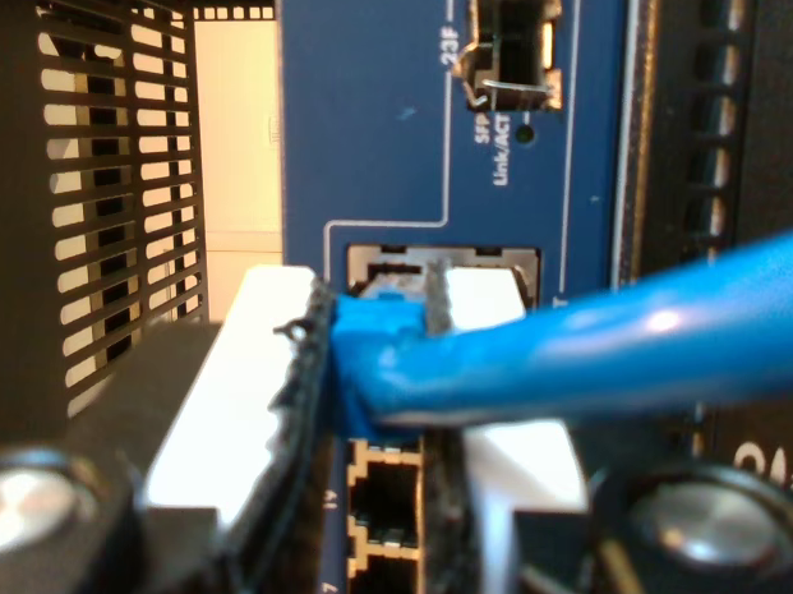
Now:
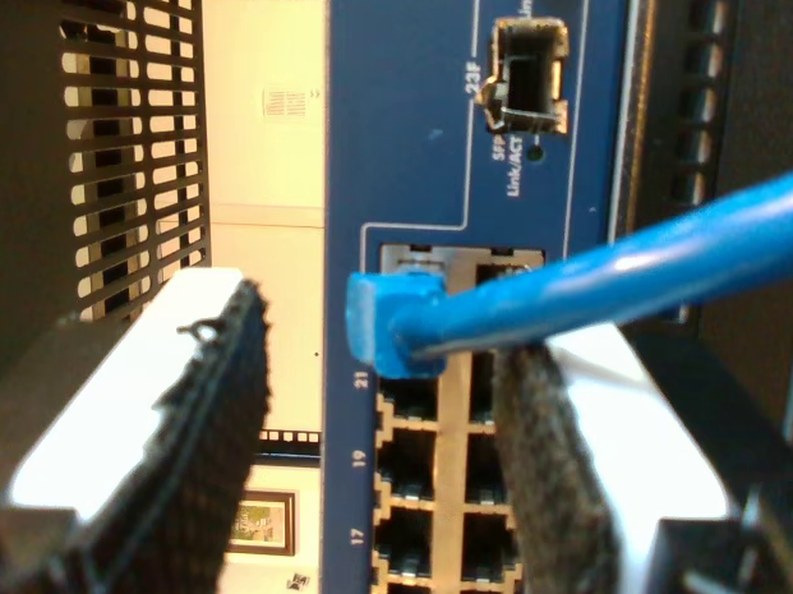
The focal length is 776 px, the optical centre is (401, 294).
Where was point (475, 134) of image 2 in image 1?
[454, 113]
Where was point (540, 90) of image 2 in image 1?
[532, 61]
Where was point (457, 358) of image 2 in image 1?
hidden
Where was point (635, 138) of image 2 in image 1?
[643, 107]
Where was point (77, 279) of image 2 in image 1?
[60, 305]
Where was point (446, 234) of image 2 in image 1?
[423, 232]
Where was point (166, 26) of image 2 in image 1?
[158, 45]
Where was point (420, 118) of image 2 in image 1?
[389, 95]
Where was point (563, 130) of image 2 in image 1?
[558, 105]
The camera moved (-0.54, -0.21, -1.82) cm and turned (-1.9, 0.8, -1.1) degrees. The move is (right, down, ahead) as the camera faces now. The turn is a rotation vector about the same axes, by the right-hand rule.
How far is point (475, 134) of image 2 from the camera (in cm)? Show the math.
Same point in image 1: (454, 113)
Lens distortion: small
With the camera's turn undone = (454, 113) rotated by (1.9, -0.8, 1.1) degrees = (447, 87)
Disparity in y = 87 − 134 = -47 px
Pixels from centre = 87 − 294 = -207 px
Depth = (focal length × move down − pixels from centre × move ahead) ÷ disparity = (776 × (-0.21) − (-207) × (-1.82)) ÷ (-47) = (-162.96 − 376.74) ÷ (-47) = -539.7 ÷ (-47) = 11.5 cm
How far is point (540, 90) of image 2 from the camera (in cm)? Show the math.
Same point in image 1: (532, 61)
Lens distortion: small
With the camera's turn undone = (532, 61) rotated by (1.9, -0.8, 1.1) degrees = (527, 36)
Disparity in y = 36 − 90 = -54 px
Pixels from centre = 36 − 294 = -258 px
Depth = (focal length × move down − pixels from centre × move ahead) ÷ disparity = (776 × (-0.21) − (-258) × (-1.82)) ÷ (-54) = (-162.96 − 469.56) ÷ (-54) = -632.52 ÷ (-54) = 11.7 cm
